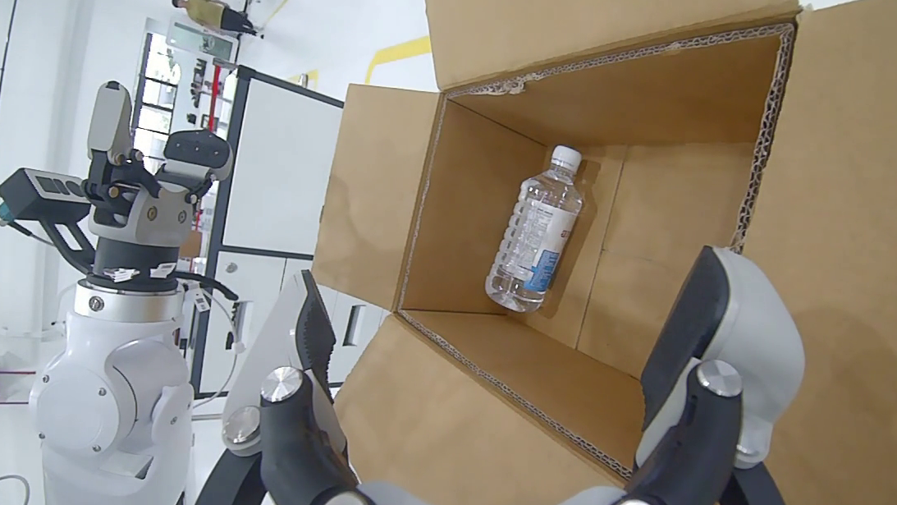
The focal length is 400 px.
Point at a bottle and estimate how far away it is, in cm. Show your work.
Location: (546, 210)
Edges: (509, 309), (569, 147)
Span in the image = sqrt((569 - 509)^2 + (309 - 147)^2) = 173 px
Real span ≈ 18.4 cm
Distance = focal length * real span / span in the image = 400 * 18.4 / 173 = 42.5 cm
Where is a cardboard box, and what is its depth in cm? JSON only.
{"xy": [612, 8], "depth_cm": 22.4}
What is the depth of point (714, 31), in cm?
18.9
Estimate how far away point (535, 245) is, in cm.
42.0
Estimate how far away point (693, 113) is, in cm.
28.7
